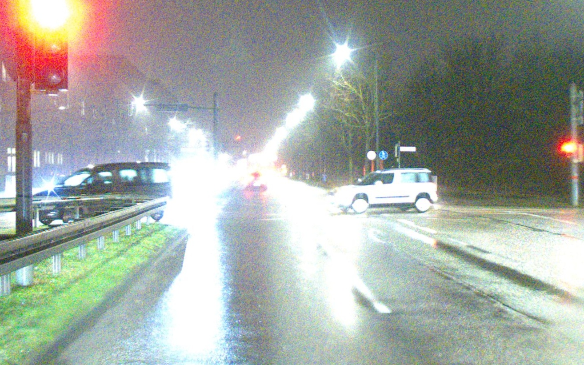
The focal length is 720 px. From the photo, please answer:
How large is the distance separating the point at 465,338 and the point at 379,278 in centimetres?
398

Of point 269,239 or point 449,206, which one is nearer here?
point 269,239

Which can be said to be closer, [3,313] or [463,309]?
[3,313]

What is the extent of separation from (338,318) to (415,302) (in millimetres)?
1429

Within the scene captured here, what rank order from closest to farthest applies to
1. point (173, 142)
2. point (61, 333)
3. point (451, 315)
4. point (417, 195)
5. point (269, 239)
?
point (61, 333) < point (451, 315) < point (269, 239) < point (417, 195) < point (173, 142)

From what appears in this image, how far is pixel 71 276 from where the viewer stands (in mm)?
9213

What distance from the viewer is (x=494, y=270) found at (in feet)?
38.7

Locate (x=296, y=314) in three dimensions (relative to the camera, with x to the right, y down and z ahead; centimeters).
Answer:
(5, 142, 814)

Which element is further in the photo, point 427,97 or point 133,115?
point 427,97

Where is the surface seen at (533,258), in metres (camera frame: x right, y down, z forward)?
(4.56, 1.36, 13.64)

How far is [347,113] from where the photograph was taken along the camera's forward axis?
188 ft

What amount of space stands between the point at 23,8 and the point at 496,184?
1866 inches

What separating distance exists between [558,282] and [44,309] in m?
7.32

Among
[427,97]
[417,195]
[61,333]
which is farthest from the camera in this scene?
[427,97]

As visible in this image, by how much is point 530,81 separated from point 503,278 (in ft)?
155

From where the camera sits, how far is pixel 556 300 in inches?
363

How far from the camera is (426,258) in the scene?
44.0ft

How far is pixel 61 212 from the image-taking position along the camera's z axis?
20915 millimetres

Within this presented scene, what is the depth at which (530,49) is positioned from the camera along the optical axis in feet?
184

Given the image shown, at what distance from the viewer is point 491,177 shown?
2076 inches

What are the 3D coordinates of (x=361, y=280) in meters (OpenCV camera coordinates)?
(1.04, 1.40, 10.82)

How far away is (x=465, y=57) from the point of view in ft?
229

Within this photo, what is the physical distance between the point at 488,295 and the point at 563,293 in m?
1.00
